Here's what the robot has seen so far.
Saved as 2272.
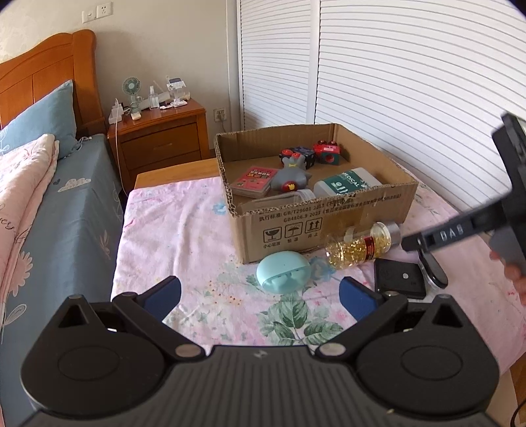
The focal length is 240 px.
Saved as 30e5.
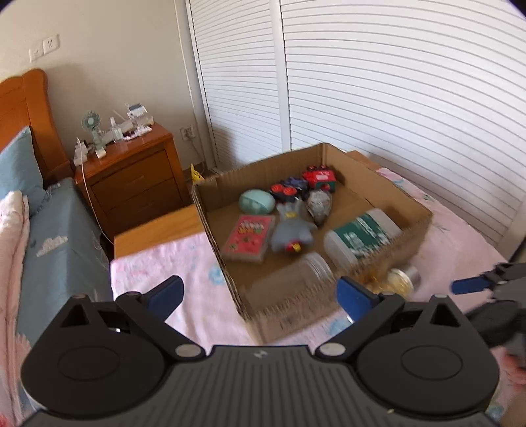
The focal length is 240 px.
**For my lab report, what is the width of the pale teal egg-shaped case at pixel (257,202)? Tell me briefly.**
0.051 m, roughly.

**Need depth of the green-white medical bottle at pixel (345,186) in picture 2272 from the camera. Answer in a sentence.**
The depth is 0.267 m.

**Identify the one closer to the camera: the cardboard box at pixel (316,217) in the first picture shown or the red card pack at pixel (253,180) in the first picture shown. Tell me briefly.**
the cardboard box

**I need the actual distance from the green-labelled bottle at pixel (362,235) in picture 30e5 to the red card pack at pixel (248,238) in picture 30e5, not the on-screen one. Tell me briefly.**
0.130 m or so.

